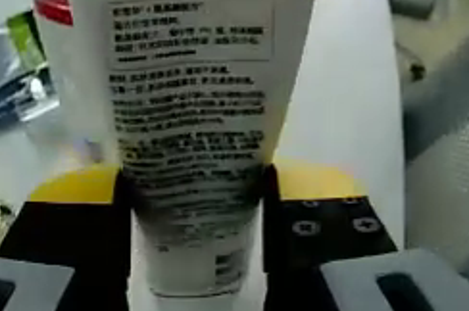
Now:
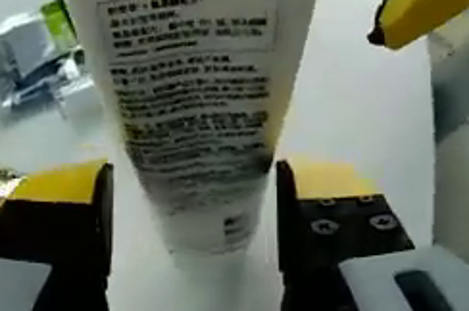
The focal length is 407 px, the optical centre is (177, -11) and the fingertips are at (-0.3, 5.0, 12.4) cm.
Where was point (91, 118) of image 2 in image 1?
[56, 142]
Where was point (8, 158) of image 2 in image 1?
out of view
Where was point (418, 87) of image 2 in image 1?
[388, 109]
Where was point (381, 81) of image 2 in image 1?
[351, 103]
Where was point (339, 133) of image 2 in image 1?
[312, 149]
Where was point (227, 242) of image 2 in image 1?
[219, 283]
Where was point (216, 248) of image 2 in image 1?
[207, 289]
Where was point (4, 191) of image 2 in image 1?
out of view
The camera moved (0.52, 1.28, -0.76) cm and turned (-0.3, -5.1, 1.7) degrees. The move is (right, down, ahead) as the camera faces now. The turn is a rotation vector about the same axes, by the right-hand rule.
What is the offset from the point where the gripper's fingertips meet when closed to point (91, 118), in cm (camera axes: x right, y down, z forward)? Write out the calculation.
In image 1: (56, 142)
Lens distortion: too large to triangulate
Depth by eye ≈ 25.2 cm
Right of the camera ≈ -5.6 cm
Down from the camera ≈ 8.4 cm
Offset = (right, down, depth) - fingertips = (-5.6, 8.4, 25.2) - (-0.3, 5.0, 12.4) = (-5.3, 3.4, 12.8) cm
Is that point where the fingertips would close? no
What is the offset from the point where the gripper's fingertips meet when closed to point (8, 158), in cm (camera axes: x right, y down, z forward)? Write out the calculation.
In image 1: out of view, so can't triangulate
Depth by eye ≈ 22.4 cm
Right of the camera ≈ -10.6 cm
Down from the camera ≈ 10.6 cm
Offset = (right, down, depth) - fingertips = (-10.6, 10.6, 22.4) - (-0.3, 5.0, 12.4) = (-10.3, 5.6, 10.0) cm
Is that point where the fingertips would close? no
